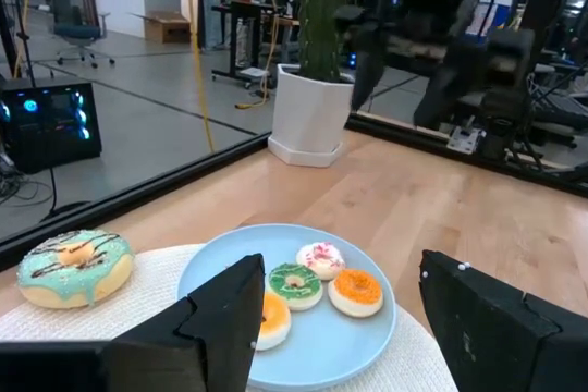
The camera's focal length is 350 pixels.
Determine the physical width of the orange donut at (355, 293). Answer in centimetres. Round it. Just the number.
5
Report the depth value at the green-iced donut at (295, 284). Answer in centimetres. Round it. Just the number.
32
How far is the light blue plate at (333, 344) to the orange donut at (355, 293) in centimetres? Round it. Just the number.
5
